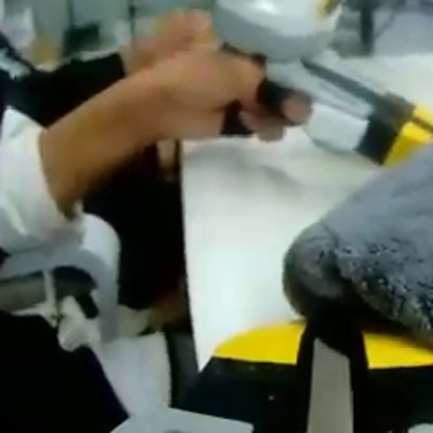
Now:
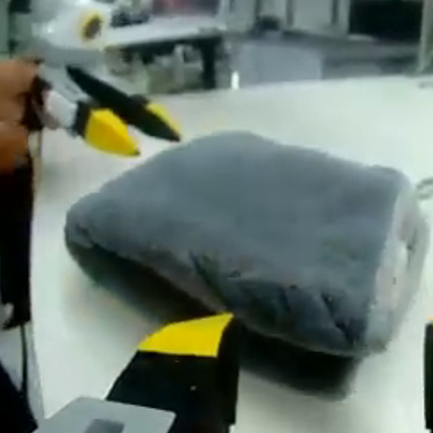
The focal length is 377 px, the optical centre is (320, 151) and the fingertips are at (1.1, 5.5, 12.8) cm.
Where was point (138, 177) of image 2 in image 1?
[403, 185]
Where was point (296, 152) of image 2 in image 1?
out of view
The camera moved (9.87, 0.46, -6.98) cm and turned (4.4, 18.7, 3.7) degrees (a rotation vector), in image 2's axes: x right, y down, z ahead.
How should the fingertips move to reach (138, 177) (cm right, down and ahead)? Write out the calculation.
Match in image 1: (403, 185)
Lens distortion: too large to triangulate
Depth by eye ≈ 20.0 cm
Right of the camera ≈ -10.5 cm
Down from the camera ≈ 1.5 cm
Offset = (right, down, depth) − fingertips = (-10.5, 1.5, 20.0) − (1.1, 5.5, 12.8) = (-11.6, -4.0, 7.2) cm
If I closed now, would that point be between the fingertips? no
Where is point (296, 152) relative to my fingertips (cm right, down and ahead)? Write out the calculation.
Match in image 1: out of view, so can't triangulate
Depth by eye ≈ 25.6 cm
Right of the camera = (x − centre x) × depth / focal length = (296 − 320) × 25.6 / 377 = -1.6 cm
Down from the camera = (y − centre y) × depth / focal length = (152 − 151) × 25.6 / 377 = 0.1 cm
Offset = (right, down, depth) − fingertips = (-1.6, 0.1, 25.6) − (1.1, 5.5, 12.8) = (-2.7, -5.4, 12.8) cm
If I closed now, would that point be between the fingertips? no
